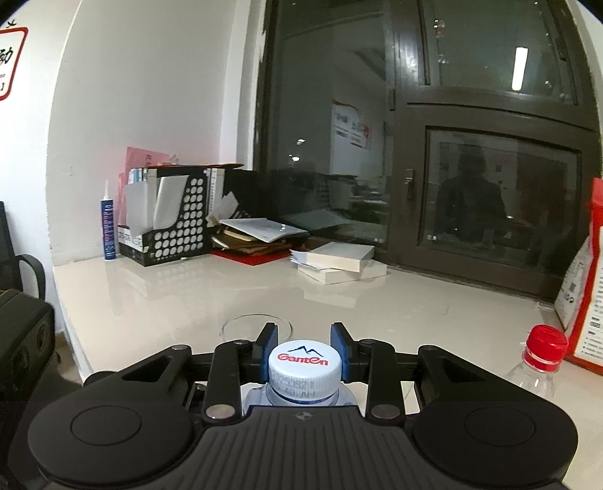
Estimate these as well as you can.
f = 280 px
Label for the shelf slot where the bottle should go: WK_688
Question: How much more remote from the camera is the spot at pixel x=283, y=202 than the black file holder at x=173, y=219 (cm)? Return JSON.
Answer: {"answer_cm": 36.9}

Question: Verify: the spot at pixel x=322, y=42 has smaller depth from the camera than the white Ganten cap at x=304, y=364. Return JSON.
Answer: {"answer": false}

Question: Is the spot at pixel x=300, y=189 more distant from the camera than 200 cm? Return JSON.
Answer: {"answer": false}

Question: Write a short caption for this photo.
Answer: A black gripper holds a capped bottle in front of a pale counter beside a dark-framed window.

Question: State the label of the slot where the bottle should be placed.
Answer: WK_688

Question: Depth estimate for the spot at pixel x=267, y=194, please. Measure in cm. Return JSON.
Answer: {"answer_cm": 121.4}

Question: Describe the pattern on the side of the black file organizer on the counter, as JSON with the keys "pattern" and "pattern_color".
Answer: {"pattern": "round dots", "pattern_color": "white"}

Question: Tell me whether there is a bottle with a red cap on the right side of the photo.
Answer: Yes, a clear bottle with a red cap is on the right.

